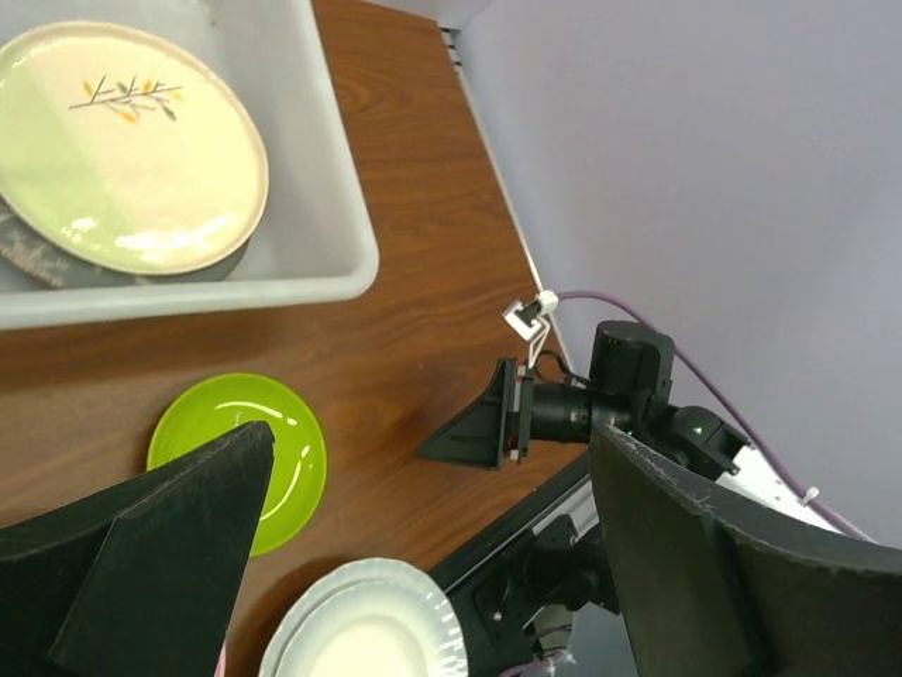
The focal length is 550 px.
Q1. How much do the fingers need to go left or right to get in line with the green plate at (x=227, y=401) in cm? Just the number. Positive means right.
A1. -18.9

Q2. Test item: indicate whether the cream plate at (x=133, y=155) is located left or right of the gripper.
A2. left

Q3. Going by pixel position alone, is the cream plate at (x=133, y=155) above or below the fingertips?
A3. above

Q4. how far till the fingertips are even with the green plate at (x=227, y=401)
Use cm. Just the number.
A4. 19.5

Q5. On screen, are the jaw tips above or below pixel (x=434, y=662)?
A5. above

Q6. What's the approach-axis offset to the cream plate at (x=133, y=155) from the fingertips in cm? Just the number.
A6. 33.0

